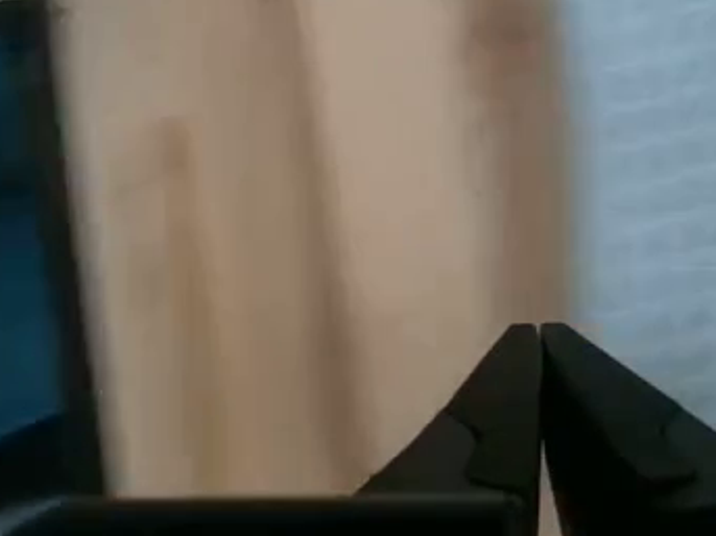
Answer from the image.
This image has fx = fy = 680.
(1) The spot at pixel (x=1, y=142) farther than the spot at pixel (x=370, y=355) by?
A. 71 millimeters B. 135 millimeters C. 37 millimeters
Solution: A. 71 millimeters
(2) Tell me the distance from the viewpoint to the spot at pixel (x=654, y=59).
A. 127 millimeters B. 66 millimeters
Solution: A. 127 millimeters
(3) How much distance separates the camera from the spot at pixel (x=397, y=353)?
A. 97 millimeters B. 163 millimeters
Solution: B. 163 millimeters
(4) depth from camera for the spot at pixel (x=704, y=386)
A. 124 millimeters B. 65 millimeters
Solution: A. 124 millimeters
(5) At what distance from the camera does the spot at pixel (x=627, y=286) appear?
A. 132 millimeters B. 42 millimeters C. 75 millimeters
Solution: A. 132 millimeters
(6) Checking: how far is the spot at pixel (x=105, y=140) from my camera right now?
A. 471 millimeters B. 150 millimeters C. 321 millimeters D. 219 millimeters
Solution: D. 219 millimeters
